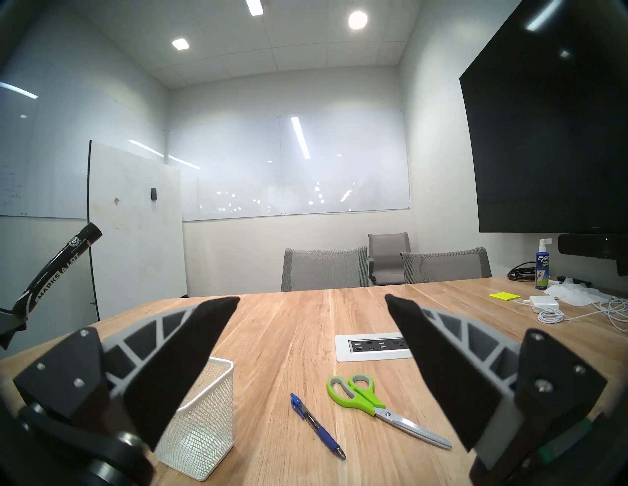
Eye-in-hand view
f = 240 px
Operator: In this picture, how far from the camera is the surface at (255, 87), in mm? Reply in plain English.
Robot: The surface at (255, 87) has a depth from the camera of 2818 mm.
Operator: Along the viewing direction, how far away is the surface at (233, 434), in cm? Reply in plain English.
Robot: The distance between the lens and the surface at (233, 434) is 26.5 cm.
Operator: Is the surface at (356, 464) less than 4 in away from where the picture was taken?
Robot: no
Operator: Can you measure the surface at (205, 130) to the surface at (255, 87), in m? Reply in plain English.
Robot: The segment joining the surface at (205, 130) and the surface at (255, 87) has a length of 0.818 m.
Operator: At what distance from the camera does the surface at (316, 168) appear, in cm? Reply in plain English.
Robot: From where the picture was taken, the surface at (316, 168) is about 277.0 cm away.
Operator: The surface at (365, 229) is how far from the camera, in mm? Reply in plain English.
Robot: The surface at (365, 229) lies at roughly 2730 mm from the camera.
